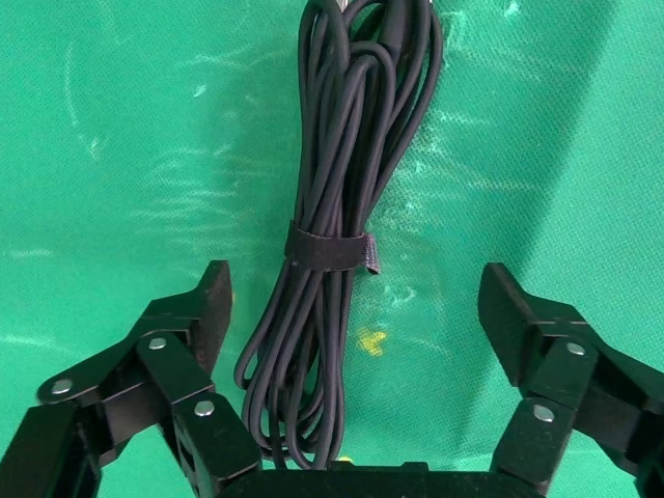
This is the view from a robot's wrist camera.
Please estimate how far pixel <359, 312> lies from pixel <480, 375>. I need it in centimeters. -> 5.4 centimeters
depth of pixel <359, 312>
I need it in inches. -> 7.0 inches
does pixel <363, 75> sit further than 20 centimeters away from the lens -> no
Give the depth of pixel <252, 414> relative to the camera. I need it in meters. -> 0.166 meters
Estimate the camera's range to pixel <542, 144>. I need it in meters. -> 0.156 meters
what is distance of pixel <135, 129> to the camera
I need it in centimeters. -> 17.1 centimeters
